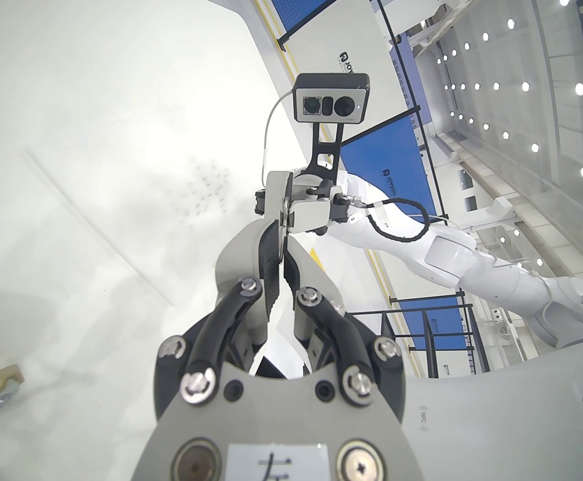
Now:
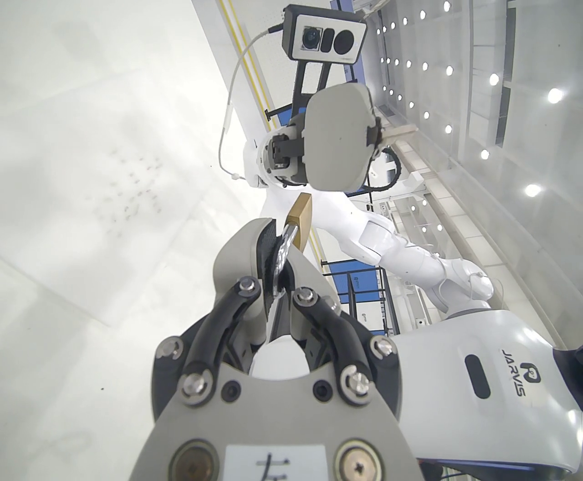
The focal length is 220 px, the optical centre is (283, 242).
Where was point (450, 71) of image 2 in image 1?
[527, 87]
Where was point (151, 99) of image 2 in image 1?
[224, 122]
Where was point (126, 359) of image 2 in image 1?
hidden
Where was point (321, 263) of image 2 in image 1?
[390, 300]
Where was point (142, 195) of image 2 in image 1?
[212, 196]
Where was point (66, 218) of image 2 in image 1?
[150, 205]
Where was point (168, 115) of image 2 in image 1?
[238, 135]
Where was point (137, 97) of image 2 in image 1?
[213, 119]
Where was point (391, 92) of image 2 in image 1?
[460, 116]
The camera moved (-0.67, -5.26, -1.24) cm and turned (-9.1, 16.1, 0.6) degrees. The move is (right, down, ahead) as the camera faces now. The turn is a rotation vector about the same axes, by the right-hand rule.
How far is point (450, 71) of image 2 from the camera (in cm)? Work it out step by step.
Match in image 1: (527, 87)
Lens distortion: too large to triangulate
Estimated depth ≈ 526.9 cm
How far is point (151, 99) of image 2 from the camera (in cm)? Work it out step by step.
Match in image 1: (224, 122)
Lens distortion: too large to triangulate
Estimated depth ≈ 31.4 cm
